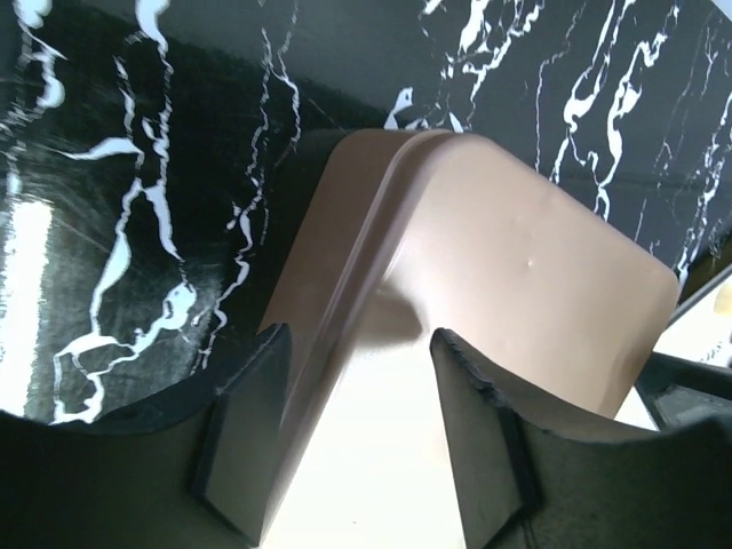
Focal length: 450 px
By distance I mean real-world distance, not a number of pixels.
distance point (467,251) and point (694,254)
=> 32.1 centimetres
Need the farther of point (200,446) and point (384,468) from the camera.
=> point (384,468)
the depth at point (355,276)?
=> 14.5 centimetres
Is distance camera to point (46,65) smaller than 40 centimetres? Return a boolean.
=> true
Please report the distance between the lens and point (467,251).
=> 15.5 centimetres
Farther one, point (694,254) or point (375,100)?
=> point (694,254)
